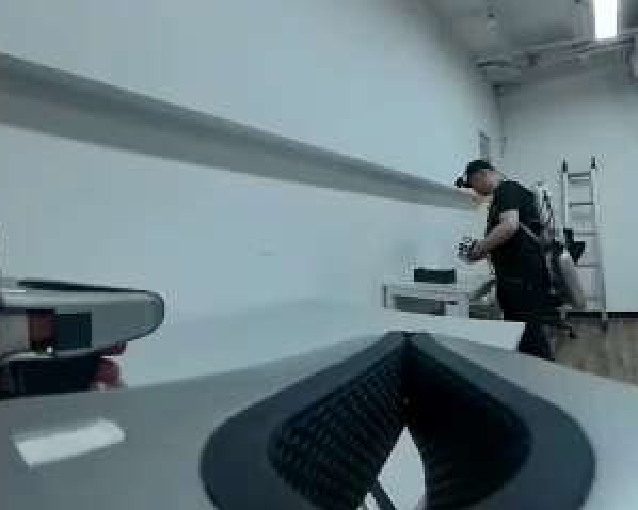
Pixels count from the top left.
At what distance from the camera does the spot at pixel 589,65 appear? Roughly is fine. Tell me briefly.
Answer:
The distance between the lens and the spot at pixel 589,65 is 2.4 m.
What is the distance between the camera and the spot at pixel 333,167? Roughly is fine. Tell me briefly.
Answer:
The spot at pixel 333,167 appears at a camera distance of 1.7 m.
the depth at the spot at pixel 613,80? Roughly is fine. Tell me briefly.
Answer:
From the lens, the spot at pixel 613,80 is about 2.3 m away.
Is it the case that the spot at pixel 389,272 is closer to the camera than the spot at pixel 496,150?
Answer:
yes
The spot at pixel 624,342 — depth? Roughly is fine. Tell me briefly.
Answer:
The estimated depth of the spot at pixel 624,342 from the camera is 2.0 m.
